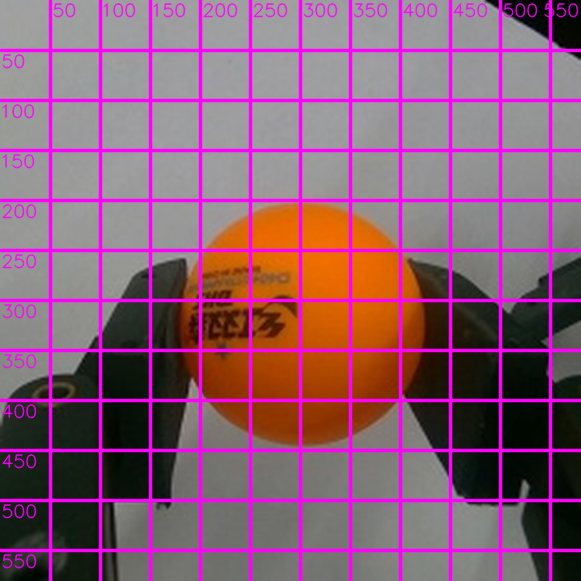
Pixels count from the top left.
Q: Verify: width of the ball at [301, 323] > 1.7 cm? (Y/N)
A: Y
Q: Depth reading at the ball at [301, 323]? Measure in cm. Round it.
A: It's about 8 cm away.
